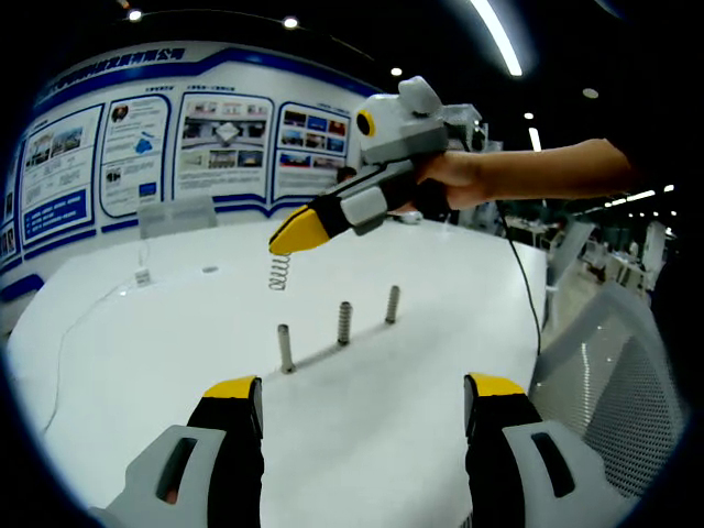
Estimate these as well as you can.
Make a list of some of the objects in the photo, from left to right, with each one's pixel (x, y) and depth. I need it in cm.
gray mesh chair: [194, 213], 91.2 cm
white information board: [221, 149], 165.1 cm
white information board: [312, 142], 228.8 cm

